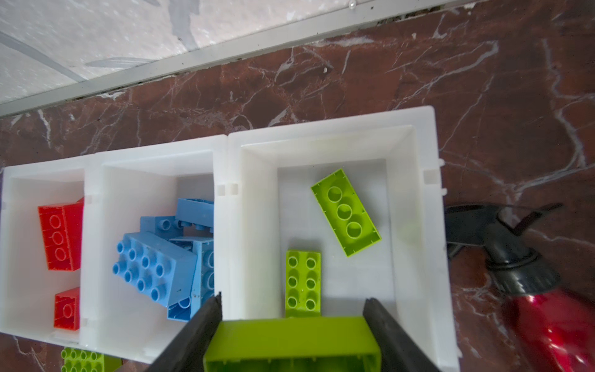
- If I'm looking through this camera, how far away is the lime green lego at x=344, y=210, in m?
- ~0.176m
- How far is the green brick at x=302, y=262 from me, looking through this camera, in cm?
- ~18.6cm
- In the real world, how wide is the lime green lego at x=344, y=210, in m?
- ~0.031m
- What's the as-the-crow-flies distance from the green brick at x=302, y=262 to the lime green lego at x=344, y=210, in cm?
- ~5.7cm
